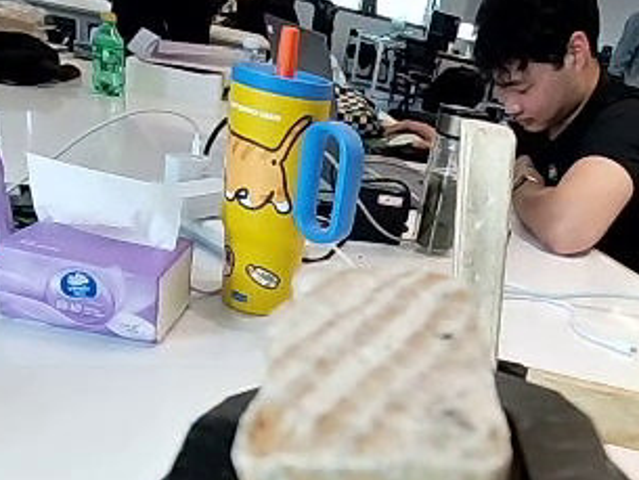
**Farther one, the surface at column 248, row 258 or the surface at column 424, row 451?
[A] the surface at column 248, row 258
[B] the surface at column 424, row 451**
[A]

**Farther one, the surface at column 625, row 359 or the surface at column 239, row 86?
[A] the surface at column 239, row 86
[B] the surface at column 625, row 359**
[B]

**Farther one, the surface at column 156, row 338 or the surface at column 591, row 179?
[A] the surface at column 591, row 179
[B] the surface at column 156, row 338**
[A]

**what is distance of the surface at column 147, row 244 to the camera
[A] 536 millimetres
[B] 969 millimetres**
[A]

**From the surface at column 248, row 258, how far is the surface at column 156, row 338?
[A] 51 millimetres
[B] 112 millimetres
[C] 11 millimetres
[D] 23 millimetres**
[B]

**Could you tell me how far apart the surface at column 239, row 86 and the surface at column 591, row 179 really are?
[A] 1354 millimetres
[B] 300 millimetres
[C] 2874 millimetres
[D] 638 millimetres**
[D]

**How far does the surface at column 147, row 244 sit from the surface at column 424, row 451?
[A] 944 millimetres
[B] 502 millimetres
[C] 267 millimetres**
[B]

